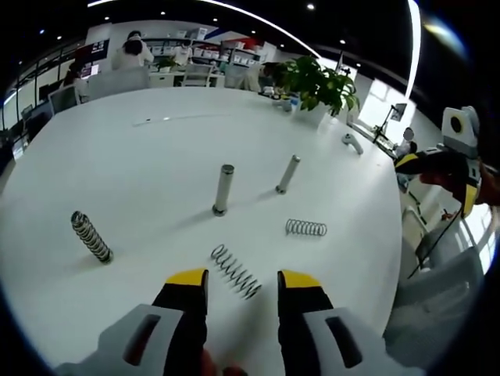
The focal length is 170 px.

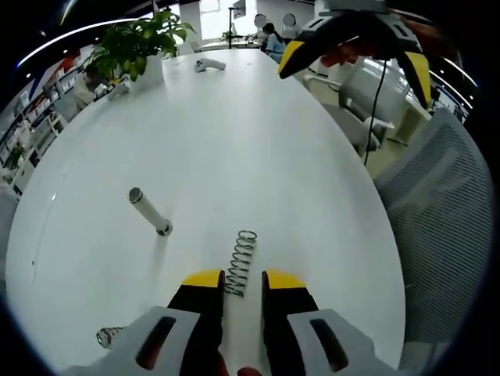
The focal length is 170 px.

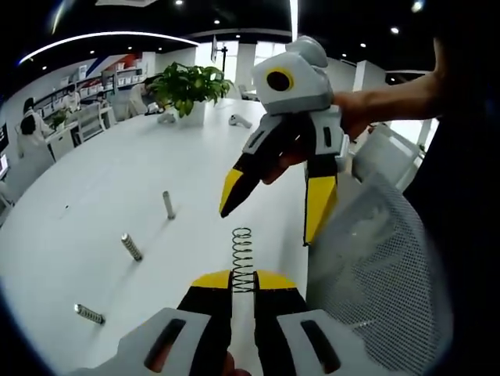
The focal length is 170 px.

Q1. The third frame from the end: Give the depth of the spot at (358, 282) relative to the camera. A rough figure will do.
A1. It's about 15 cm away.

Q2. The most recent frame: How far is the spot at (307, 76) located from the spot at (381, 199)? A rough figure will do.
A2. Around 19 cm, point to point.

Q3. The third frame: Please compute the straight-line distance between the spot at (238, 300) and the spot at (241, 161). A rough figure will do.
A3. Close to 18 cm.

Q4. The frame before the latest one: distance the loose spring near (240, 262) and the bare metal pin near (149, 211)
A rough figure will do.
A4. 8 cm or so.

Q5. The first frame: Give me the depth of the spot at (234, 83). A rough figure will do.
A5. Maybe 162 cm.

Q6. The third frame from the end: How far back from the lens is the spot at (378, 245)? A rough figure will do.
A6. Close to 20 cm.

